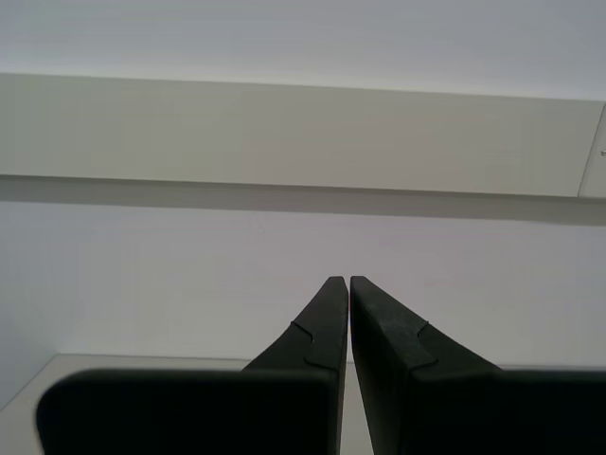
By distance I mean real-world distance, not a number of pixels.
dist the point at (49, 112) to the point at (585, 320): 78 centimeters.
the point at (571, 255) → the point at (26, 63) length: 74 centimeters.
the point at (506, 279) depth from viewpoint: 55 centimeters.
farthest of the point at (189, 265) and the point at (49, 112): The point at (189, 265).
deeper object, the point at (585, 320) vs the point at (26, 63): The point at (585, 320).
